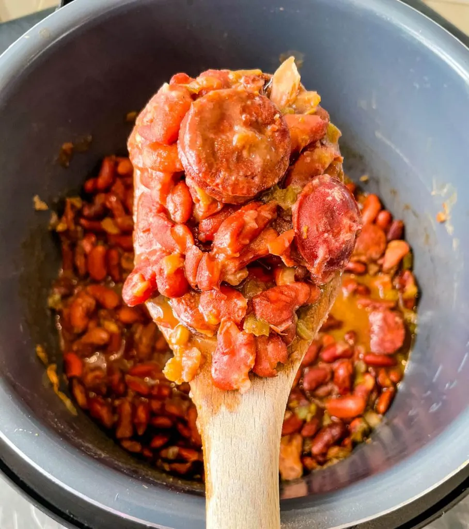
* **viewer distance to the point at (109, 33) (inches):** 11.2
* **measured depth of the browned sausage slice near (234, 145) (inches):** 9.3
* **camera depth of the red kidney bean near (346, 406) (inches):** 11.9
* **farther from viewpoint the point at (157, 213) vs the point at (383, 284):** point at (383, 284)
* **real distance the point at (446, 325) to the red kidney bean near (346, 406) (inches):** 2.1
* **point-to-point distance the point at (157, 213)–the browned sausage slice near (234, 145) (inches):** 1.6
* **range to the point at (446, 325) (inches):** 11.6
